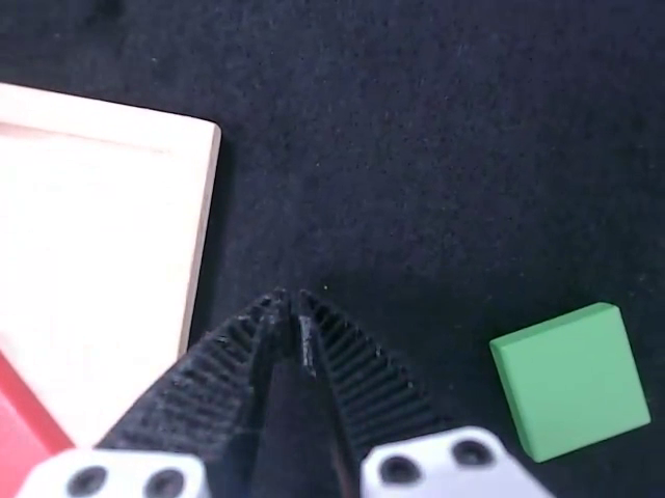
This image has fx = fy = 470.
the green square at 566,368, width
Use cm. A rough figure will do. Leave out the unit.
Answer:
4
